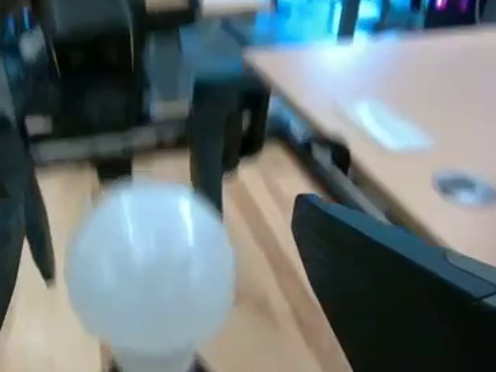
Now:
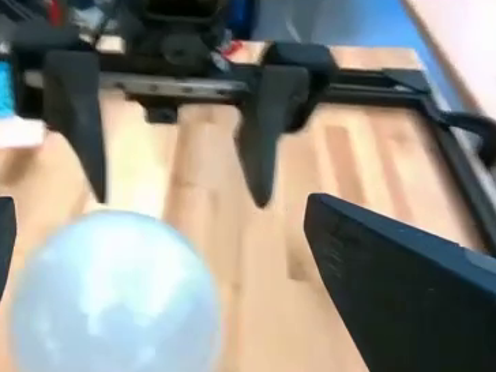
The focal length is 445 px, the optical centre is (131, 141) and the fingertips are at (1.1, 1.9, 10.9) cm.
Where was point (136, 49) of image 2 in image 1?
[64, 113]
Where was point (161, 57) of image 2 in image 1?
[87, 119]
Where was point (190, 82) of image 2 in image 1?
[126, 131]
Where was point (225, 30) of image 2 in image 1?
[143, 77]
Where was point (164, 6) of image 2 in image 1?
[74, 70]
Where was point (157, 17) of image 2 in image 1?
[73, 80]
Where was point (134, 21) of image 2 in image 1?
[53, 89]
